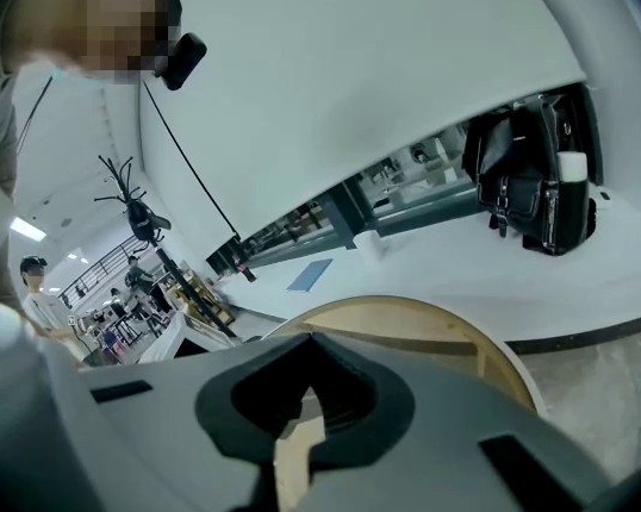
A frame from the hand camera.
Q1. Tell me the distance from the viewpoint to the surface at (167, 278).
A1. About 3078 millimeters from the camera.

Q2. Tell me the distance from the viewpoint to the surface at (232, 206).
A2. About 1059 millimeters from the camera.

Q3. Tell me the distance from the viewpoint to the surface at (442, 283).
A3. About 390 millimeters from the camera.

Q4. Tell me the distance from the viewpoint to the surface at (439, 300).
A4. About 366 millimeters from the camera.

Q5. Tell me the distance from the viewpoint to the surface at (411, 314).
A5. About 312 millimeters from the camera.

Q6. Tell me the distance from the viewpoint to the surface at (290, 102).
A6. About 479 millimeters from the camera.

